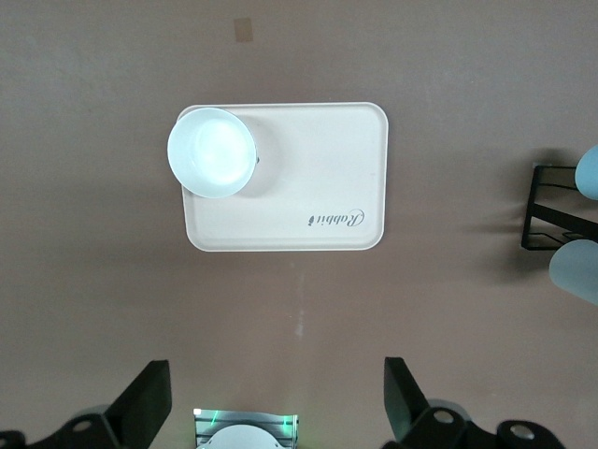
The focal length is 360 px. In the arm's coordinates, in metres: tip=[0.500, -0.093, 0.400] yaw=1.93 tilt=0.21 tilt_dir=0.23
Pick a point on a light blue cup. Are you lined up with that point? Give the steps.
Light blue cup: pixel (212, 153)
Going straight down, the gripper lands at: (302, 192)
Offset right in the picture ≈ -0.127 m
Offset up in the picture ≈ 0.062 m
Picture right, in the arm's axes = (cos(yaw), sin(yaw)) = (cos(1.93), sin(1.93)) = (-0.352, 0.936)
Picture up, in the arm's axes = (-sin(yaw), cos(yaw)) = (-0.936, -0.352)
Move = offset right × picture right + offset up × picture up = -0.127 × (-0.352, 0.936) + 0.062 × (-0.936, -0.352) = (-0.013, -0.141) m
Target = tip + move = (0.500, -0.093) + (-0.013, -0.141) = (0.487, -0.234) m
Distance to move = √((-0.013)² + (-0.141)²) = 0.142 m
Lined up (within 0.02 m)? 0.142 ≥ 0.02, so no
